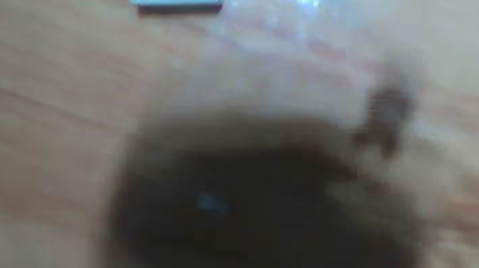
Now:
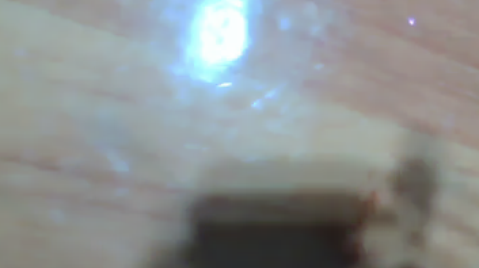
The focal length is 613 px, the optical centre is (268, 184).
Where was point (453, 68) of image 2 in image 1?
out of view
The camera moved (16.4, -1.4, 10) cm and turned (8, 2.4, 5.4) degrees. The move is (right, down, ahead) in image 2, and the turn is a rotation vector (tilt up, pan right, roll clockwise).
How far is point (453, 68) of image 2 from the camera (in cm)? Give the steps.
In image 1: out of view, so can't triangulate
Depth ≈ 32.5 cm
